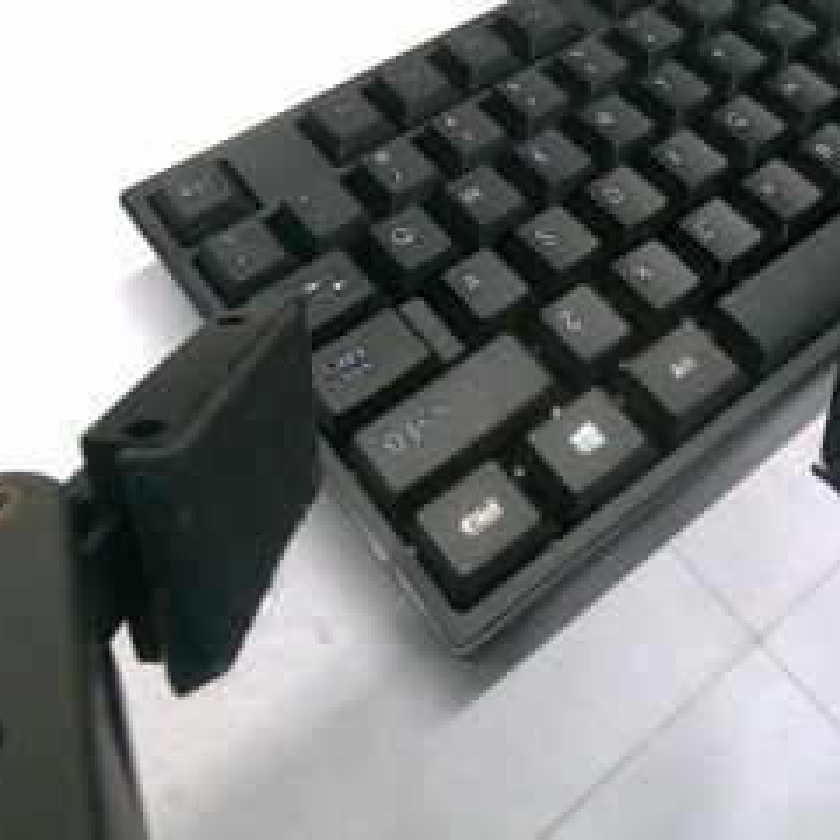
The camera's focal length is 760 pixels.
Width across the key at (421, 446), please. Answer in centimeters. 1.6 cm
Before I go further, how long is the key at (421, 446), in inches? 1.5 in
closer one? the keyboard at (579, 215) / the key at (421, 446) the key
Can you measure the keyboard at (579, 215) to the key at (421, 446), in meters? 0.066 m
